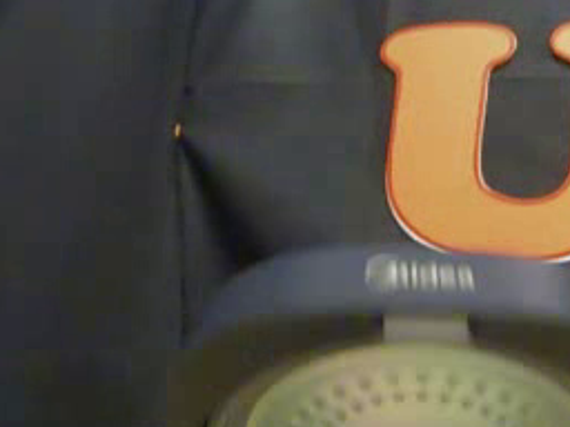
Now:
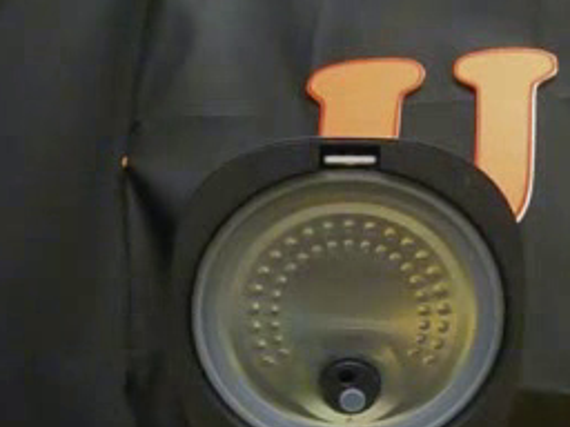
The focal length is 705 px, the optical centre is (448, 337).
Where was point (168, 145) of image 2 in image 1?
[225, 113]
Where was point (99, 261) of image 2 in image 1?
[151, 245]
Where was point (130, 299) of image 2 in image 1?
[186, 285]
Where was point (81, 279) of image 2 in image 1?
[131, 265]
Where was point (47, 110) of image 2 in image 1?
[90, 79]
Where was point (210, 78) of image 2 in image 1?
[273, 42]
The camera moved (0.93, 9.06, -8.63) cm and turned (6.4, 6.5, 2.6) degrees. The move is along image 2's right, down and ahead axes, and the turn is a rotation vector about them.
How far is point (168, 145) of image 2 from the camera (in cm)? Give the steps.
Match in image 1: (225, 113)
Lens distortion: too large to triangulate
Depth by eye ≈ 83.2 cm
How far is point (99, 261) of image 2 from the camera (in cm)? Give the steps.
Match in image 1: (151, 245)
Lens distortion: too large to triangulate
Depth by eye ≈ 82.7 cm
